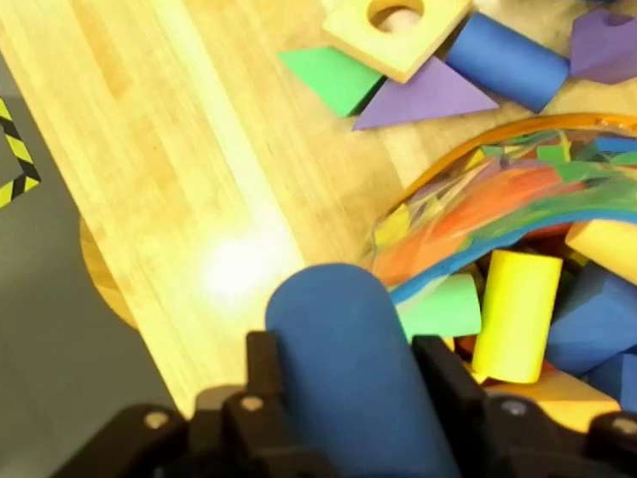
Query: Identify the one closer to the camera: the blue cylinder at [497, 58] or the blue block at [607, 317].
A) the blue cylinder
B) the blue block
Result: B) the blue block
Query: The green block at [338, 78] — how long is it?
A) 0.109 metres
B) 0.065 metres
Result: B) 0.065 metres
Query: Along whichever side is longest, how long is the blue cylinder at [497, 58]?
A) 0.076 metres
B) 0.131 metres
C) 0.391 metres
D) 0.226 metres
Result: A) 0.076 metres
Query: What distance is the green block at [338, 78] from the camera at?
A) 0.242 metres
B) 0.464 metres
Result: B) 0.464 metres
